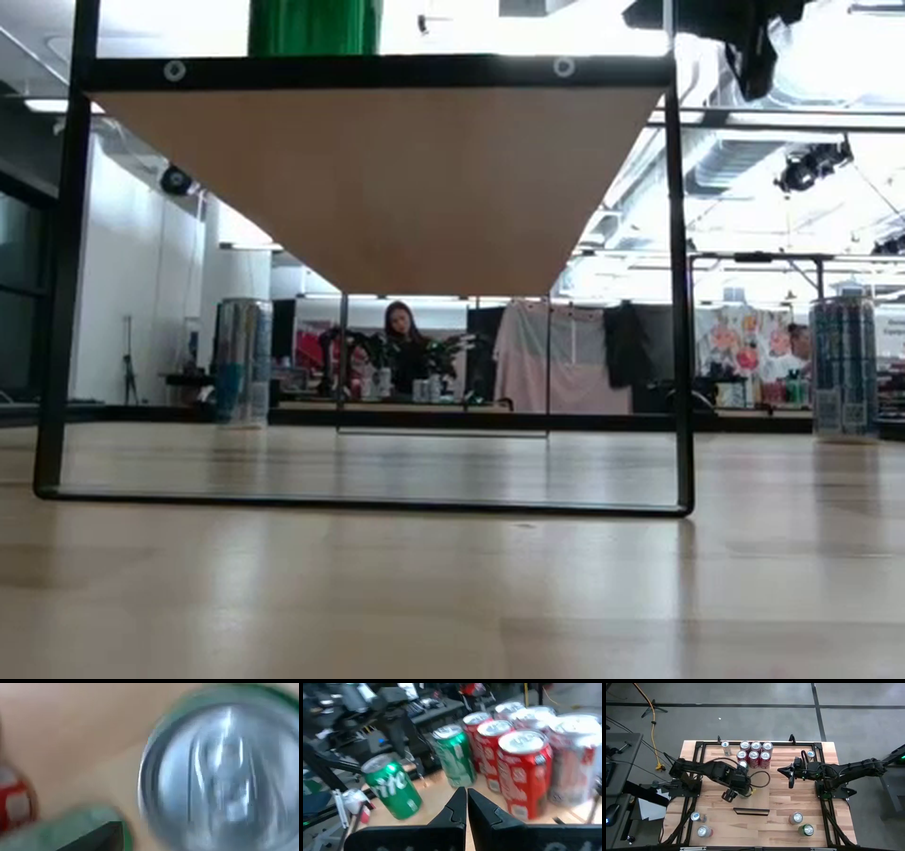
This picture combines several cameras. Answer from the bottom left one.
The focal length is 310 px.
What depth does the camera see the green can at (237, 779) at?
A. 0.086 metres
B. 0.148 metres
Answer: A. 0.086 metres
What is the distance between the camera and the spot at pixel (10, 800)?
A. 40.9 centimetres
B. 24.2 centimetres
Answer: B. 24.2 centimetres
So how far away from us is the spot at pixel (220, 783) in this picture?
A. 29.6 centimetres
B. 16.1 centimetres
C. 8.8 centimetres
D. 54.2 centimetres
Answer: C. 8.8 centimetres
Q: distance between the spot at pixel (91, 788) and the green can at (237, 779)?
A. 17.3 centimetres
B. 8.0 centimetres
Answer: A. 17.3 centimetres
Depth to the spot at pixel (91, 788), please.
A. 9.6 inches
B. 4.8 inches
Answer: A. 9.6 inches
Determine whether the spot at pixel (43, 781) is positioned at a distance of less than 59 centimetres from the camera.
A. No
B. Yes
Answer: B. Yes
